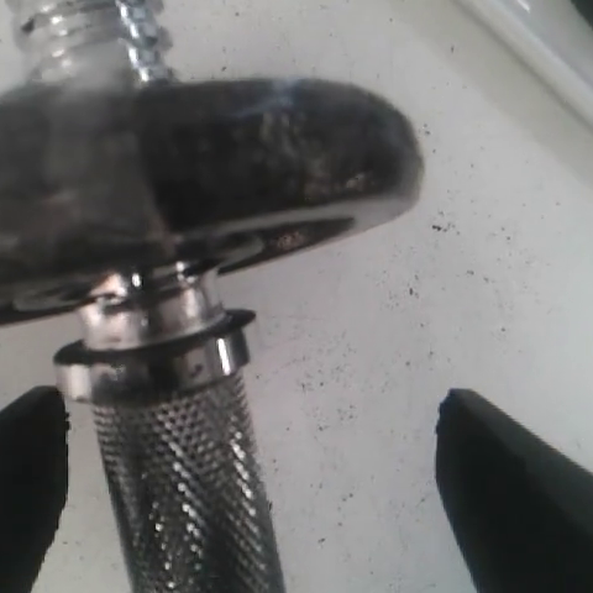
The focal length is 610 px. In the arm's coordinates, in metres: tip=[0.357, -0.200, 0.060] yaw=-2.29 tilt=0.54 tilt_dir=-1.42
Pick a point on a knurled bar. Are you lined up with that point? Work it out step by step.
Knurled bar: at (189, 496)
Spot straight below the gripper: (203, 401)
Offset right in the image ≈ -0.021 m
Offset up in the image ≈ -0.001 m
Image right, in the arm's axes = (cos(yaw), sin(yaw)) = (cos(-2.29), sin(-2.29)) = (-0.659, -0.752)
Image up, in the arm's axes = (-sin(yaw), cos(yaw)) = (0.752, -0.659)
Move = offset right · image right + offset up · image up = -0.021 · (-0.659, -0.752) + (-0.001) · (0.752, -0.659) = (0.013, 0.016) m
Goal = tip + move = (0.357, -0.200) + (0.013, 0.016) = (0.370, -0.184) m
Distance to move = √(0.013² + 0.016²) = 0.021 m
Lined up (within 0.02 m)? 0.021 ≥ 0.02, so no
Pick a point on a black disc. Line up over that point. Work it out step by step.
Black disc: at (226, 148)
Spot straight below the gripper: (203, 401)
Offset right in the image ≈ -0.028 m (measured parallel to the ground, though from here the point appears right of the landing spot)
Offset up in the image ≈ 0.039 m
Image right, in the arm's axes = (cos(yaw), sin(yaw)) = (cos(-2.29), sin(-2.29)) = (-0.659, -0.752)
Image up, in the arm's axes = (-sin(yaw), cos(yaw)) = (0.752, -0.659)
Move = offset right · image right + offset up · image up = -0.028 · (-0.659, -0.752) + 0.039 · (0.752, -0.659) = (0.048, -0.005) m
Goal = tip + move = (0.357, -0.200) + (0.048, -0.005) = (0.405, -0.205) m
Distance to move = √(0.048² + (-0.005)²) = 0.048 m
Lined up before the move (within 0.02 m)? 0.048 ≥ 0.02, so no
